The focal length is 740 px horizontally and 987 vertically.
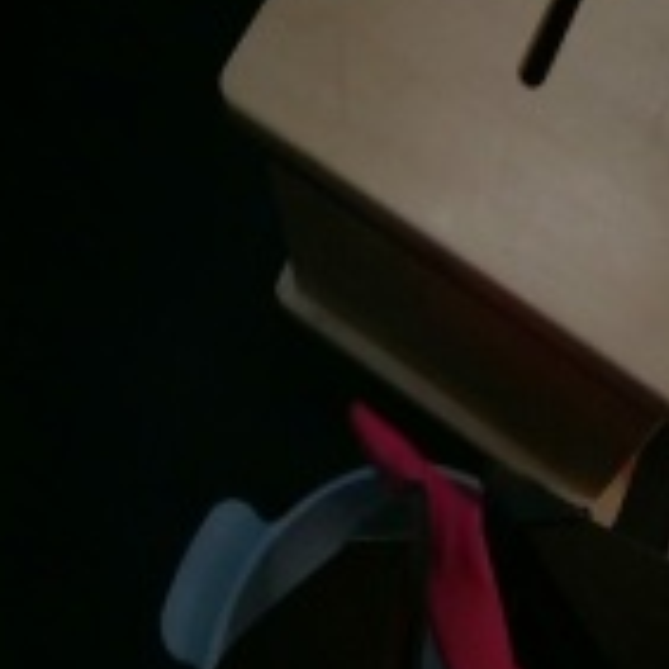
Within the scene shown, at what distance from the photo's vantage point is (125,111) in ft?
1.262

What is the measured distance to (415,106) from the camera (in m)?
0.224

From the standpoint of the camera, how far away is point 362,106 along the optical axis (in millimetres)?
225

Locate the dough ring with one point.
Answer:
[453,609]

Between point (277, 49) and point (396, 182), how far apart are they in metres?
0.051

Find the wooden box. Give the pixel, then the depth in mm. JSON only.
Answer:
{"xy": [495, 182], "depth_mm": 213}

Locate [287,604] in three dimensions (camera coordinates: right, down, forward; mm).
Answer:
(-6, 26, 96)

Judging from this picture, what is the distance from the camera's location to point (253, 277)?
0.347 metres

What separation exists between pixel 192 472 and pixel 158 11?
18.9cm

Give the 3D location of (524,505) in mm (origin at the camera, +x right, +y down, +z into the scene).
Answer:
(31, 21, 119)

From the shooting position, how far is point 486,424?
301 millimetres

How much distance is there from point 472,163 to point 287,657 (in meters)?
0.154

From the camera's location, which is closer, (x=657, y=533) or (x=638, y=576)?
(x=638, y=576)

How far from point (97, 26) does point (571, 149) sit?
278mm

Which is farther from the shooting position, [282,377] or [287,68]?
[282,377]

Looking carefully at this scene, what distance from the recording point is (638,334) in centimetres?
19.5

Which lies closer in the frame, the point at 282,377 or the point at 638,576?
the point at 638,576

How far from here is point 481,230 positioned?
20.9cm

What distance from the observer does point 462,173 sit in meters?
0.215
